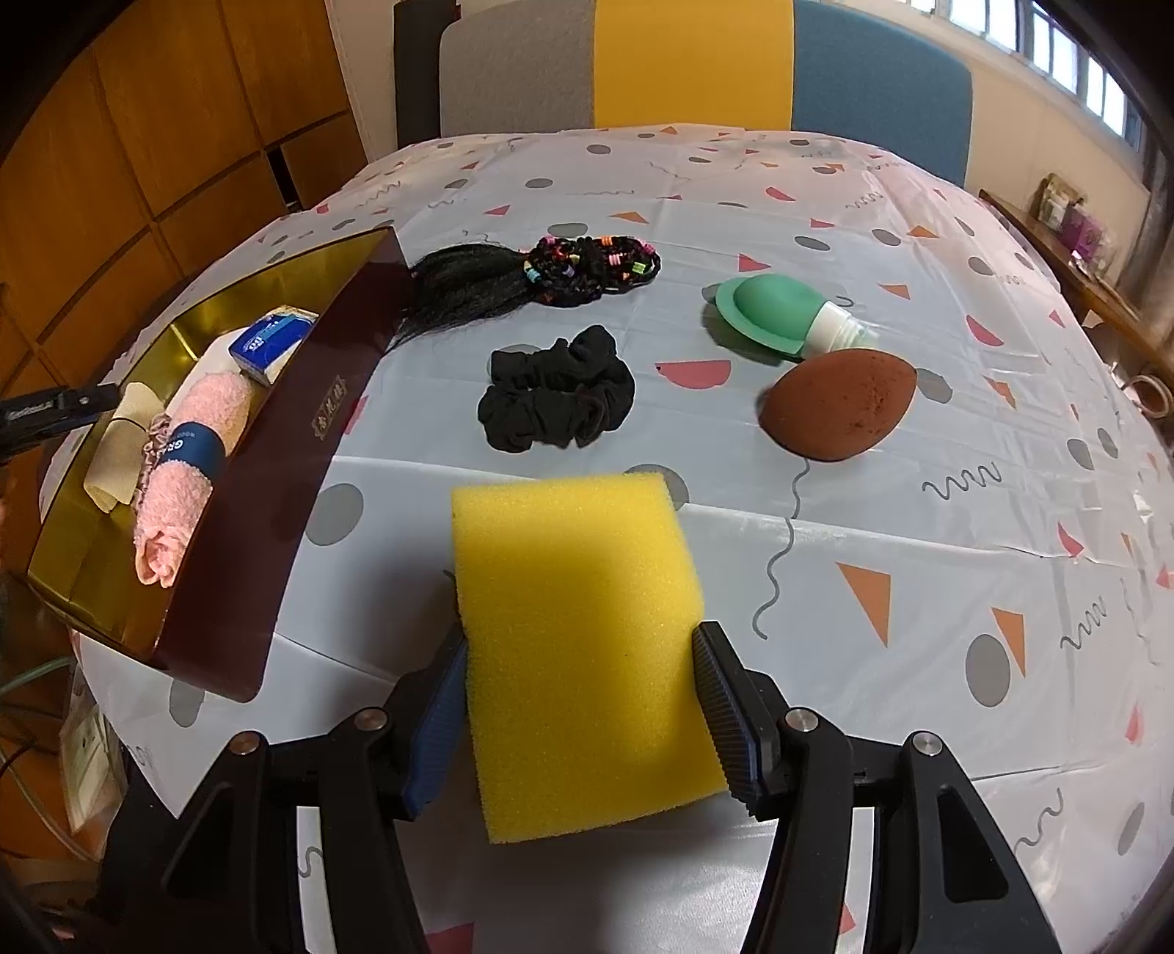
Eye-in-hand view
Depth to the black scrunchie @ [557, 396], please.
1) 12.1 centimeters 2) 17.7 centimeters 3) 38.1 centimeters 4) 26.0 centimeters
2)
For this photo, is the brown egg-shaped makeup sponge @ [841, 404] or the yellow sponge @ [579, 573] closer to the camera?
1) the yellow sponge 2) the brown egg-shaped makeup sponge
1)
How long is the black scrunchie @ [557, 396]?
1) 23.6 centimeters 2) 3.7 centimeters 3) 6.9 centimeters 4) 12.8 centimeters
3)
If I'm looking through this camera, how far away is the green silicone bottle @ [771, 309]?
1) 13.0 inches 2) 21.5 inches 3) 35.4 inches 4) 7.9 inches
4)
